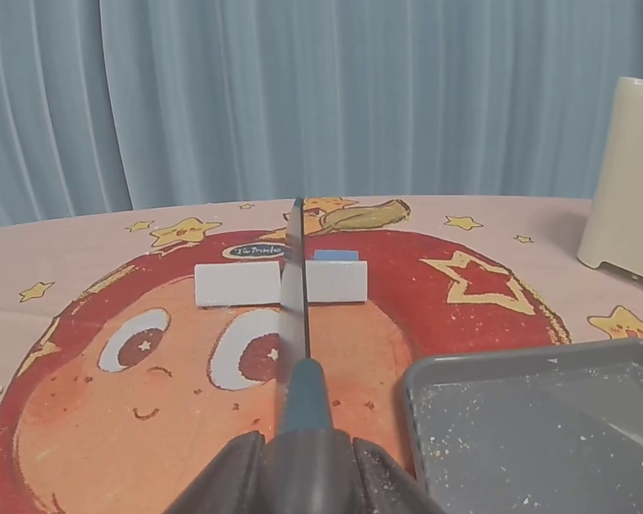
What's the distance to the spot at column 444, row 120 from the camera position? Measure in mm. 843 mm
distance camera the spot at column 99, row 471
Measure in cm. 10.9 cm
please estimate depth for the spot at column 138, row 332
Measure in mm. 195 mm
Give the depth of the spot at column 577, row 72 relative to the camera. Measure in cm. 74.9 cm
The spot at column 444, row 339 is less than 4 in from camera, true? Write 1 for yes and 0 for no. 0
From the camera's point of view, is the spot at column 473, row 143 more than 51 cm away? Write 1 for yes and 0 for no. 1
